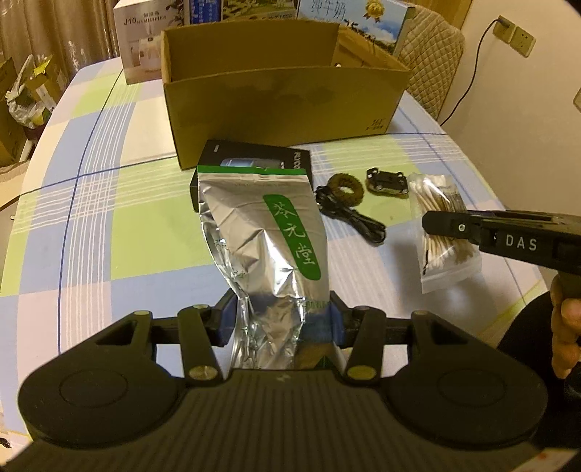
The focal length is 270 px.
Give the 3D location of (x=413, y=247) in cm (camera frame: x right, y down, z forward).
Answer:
(16.0, 2.1, 30.6)

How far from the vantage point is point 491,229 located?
12.7 centimetres

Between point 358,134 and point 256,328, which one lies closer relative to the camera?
point 256,328

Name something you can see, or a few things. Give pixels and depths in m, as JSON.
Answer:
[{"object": "crinkled silver foil pouch", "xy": [265, 246], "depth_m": 0.134}]

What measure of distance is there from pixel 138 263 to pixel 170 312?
6.6cm

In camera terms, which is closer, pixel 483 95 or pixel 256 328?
pixel 256 328

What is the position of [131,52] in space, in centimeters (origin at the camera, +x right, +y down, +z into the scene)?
(-29.1, -34.1, 37.4)

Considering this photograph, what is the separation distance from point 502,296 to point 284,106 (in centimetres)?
38.9

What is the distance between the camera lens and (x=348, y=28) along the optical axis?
39.3 centimetres

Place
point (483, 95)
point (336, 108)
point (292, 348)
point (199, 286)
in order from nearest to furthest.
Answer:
point (292, 348) → point (199, 286) → point (336, 108) → point (483, 95)

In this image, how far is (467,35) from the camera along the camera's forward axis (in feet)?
2.08

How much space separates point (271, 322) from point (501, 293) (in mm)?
352

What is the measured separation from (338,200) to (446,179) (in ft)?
0.44

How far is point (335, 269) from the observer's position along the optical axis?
27.9cm

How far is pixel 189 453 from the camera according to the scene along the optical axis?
0.03 meters

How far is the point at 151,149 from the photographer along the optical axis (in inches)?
13.54

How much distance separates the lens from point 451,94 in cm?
83.5

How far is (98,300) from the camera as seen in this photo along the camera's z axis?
226 mm
